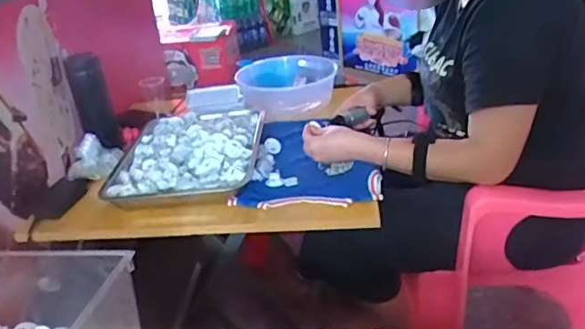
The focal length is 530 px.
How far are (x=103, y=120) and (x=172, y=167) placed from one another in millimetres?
293

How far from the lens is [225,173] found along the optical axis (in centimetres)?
93.7

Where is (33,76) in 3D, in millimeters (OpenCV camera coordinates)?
(-490, -167, 988)

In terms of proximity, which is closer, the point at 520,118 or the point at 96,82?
the point at 520,118

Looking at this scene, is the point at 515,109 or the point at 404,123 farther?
the point at 404,123

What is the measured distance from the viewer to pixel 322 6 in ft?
8.838

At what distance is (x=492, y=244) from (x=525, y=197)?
116mm

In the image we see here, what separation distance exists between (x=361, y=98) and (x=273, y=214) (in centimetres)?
40.6

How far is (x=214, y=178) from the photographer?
937 millimetres

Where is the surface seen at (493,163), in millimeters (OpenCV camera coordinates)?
(332, -2, 888)

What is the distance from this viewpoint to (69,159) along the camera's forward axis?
3.575 ft

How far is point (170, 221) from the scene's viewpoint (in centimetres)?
90.3

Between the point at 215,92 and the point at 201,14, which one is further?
the point at 201,14

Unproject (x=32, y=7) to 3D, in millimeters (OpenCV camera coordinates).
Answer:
(-479, -289, 962)

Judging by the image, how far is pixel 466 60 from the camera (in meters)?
0.874

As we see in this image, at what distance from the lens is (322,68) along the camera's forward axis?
1.442 metres

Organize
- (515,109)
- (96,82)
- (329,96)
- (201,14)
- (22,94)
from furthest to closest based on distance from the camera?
(201,14) > (329,96) > (96,82) > (22,94) > (515,109)

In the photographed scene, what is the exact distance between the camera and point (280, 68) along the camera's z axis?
4.544 ft

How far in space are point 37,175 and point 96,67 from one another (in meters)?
0.251

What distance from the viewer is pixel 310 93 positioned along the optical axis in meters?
1.245

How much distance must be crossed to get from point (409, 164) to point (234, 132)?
1.113 feet

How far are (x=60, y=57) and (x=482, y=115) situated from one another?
0.814 meters

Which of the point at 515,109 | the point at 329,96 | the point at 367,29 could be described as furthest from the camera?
the point at 367,29
